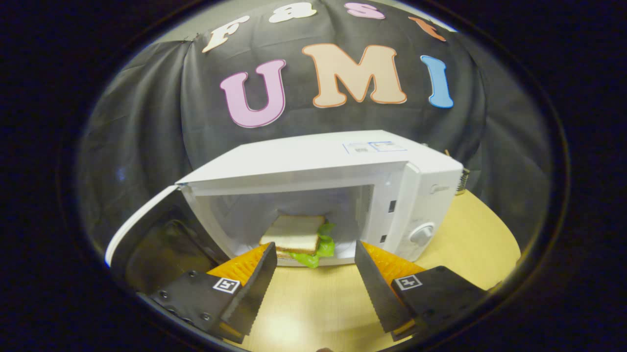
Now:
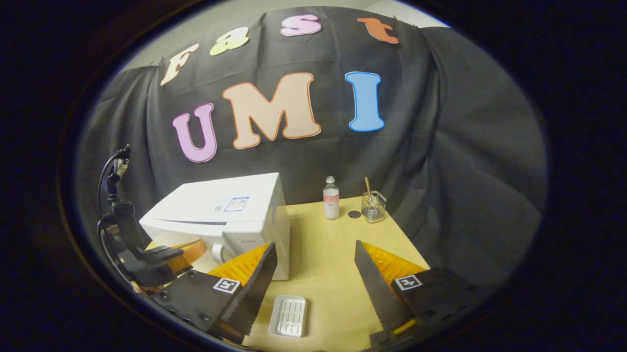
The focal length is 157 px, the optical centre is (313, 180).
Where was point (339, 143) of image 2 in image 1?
[421, 114]
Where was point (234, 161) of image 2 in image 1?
[310, 123]
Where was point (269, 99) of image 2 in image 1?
[357, 62]
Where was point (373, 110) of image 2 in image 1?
[445, 90]
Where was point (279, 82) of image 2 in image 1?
[365, 50]
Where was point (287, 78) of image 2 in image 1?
[371, 48]
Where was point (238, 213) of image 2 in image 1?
[406, 153]
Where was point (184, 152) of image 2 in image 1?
[234, 117]
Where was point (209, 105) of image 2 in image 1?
[280, 61]
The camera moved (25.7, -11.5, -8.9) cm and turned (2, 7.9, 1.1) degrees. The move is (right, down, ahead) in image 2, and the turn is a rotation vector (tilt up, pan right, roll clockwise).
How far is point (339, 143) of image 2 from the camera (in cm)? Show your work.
Same point in image 1: (421, 114)
Lens distortion: too large to triangulate
Depth by eye: about 61.7 cm
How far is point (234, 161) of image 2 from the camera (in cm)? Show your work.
Same point in image 1: (310, 123)
Lens distortion: too large to triangulate
Depth by eye: about 62.4 cm
